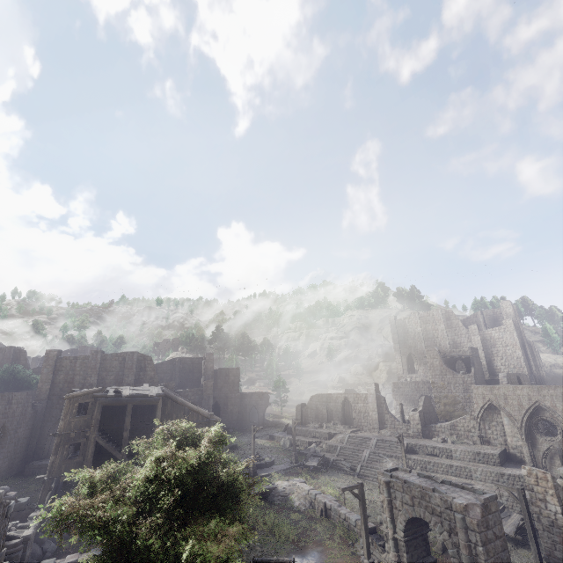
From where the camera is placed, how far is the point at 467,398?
40.2m

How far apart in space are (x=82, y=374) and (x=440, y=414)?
164ft

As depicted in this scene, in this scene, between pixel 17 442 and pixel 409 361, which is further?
pixel 409 361

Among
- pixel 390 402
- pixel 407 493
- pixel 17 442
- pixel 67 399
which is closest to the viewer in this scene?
pixel 407 493

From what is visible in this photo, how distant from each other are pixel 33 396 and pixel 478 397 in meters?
59.1

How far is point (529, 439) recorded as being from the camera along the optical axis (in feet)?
89.2

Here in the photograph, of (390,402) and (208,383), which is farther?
(390,402)

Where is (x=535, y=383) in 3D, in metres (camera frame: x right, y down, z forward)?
(38.23, 15.44, 42.41)

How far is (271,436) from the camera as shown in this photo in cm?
4428

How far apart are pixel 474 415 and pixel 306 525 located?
22.2m

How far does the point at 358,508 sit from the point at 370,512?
1.03 m

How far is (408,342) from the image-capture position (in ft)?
187

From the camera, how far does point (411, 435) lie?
3506cm

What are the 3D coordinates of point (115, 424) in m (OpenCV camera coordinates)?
(-14.32, 12.35, 24.31)

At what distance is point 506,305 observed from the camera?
50438mm

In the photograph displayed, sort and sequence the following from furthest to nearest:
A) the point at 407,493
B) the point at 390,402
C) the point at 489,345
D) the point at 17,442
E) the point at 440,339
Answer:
the point at 390,402, the point at 440,339, the point at 489,345, the point at 17,442, the point at 407,493

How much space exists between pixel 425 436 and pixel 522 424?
10.1 m

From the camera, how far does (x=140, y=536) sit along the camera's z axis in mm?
8977

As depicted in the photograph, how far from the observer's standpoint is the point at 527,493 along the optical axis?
22.4 meters

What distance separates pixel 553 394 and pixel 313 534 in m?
24.9

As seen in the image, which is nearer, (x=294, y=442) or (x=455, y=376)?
(x=294, y=442)

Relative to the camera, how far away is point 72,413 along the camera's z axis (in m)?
21.8

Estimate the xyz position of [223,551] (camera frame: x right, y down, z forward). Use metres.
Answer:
(-1.59, 7.31, 7.63)
